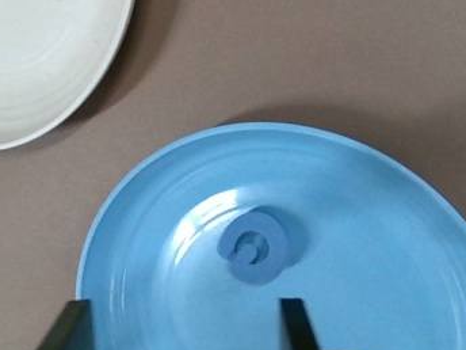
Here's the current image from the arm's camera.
Operator check: the round blue letter @ (x=259, y=247) left or right of TCP? Answer: Right, I think.
How much reach is still needed along the approach axis to get level with the round blue letter @ (x=259, y=247)? [centimetres] Answer: Approx. 8.3 cm.
